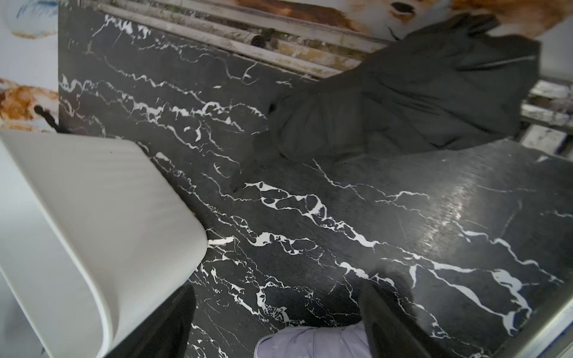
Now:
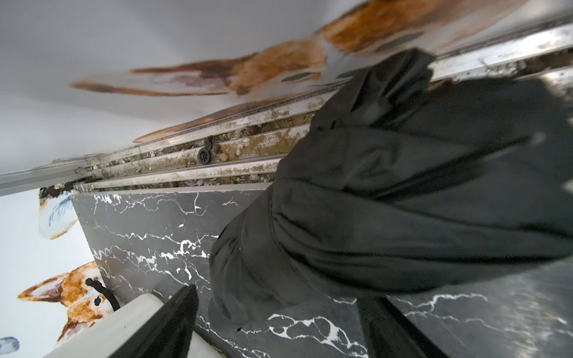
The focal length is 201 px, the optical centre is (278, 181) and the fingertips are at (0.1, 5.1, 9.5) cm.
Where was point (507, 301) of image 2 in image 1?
[438, 201]
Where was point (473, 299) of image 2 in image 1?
[421, 196]
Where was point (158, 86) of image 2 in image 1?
out of view
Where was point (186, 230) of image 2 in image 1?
[220, 93]
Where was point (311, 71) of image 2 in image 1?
[414, 9]
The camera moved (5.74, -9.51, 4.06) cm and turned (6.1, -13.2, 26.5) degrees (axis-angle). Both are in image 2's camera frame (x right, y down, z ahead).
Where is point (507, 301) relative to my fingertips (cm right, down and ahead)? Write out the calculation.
In image 1: (438, 201)
Lens distortion: small
Without the rotation = (438, 201) rotated by (-6.1, 13.2, -26.5) degrees = (525, 125)
Shift in y = 125 - 301 = -176 px
Pixels from centre = 125 - 181 = -56 px
Depth = (focal length * move down - pixels from centre * move ahead) / shift = (201 * (-9.51) - (-56) * 4.06) / (-176) = (-1911.51 - (-227.36)) / (-176) = -1684.15 / (-176) = 9.6 cm
Right of the camera ~ 11.0 cm
Down from the camera ~ 5.3 cm
Offset = (right, down, depth) - fingertips = (11.0, 5.3, 9.6) - (0.1, 5.1, 9.5) = (10.9, 0.2, 0.1) cm
Between the fingers? no
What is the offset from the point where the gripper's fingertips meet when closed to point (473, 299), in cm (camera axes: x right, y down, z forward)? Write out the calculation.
In image 1: (421, 196)
Lens distortion: small
Without the rotation = (421, 196) rotated by (-6.1, 13.2, -26.5) degrees = (498, 130)
Shift in y = 130 - 299 = -169 px
Pixels from centre = 130 - 181 = -51 px
Depth = (focal length * move down - pixels from centre * move ahead) / shift = (201 * (-9.51) - (-51) * 4.06) / (-169) = (-1911.51 - (-207.06)) / (-169) = -1704.45 / (-169) = 10.1 cm
Right of the camera ~ 9.9 cm
Down from the camera ~ 5.5 cm
Offset = (right, down, depth) - fingertips = (9.9, 5.5, 10.1) - (0.1, 5.1, 9.5) = (9.8, 0.4, 0.6) cm
Between the fingers? no
